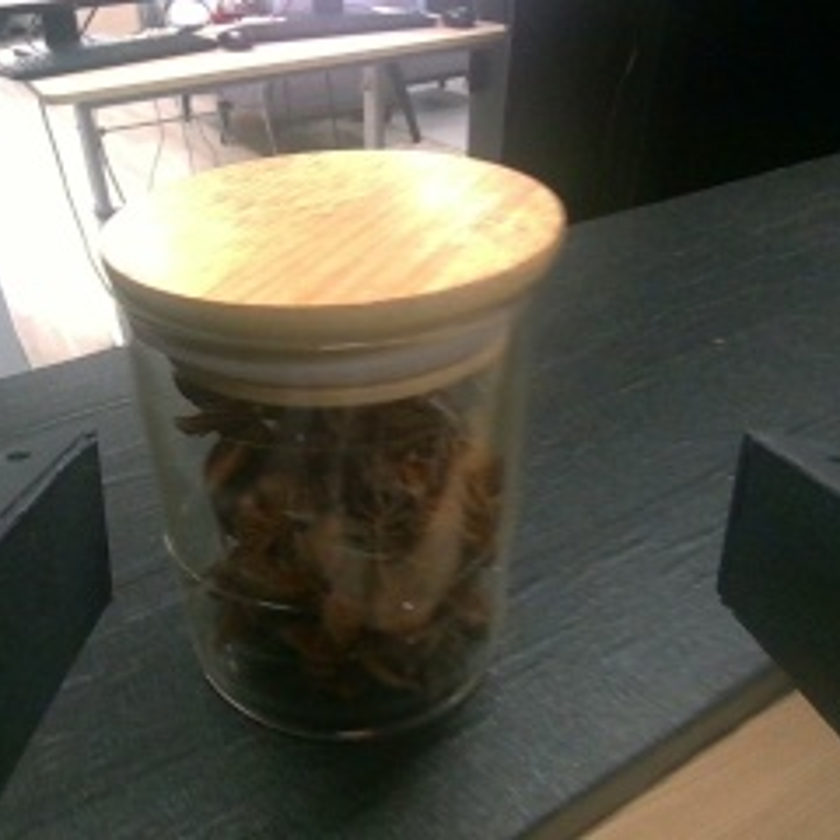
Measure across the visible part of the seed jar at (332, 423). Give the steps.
Real span ~ 10.1 cm
Endpoints: (332, 152), (332, 736)
Span in pixels = 736 - 152 = 584 px
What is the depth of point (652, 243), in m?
0.321
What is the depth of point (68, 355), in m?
2.000
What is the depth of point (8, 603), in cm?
7.4
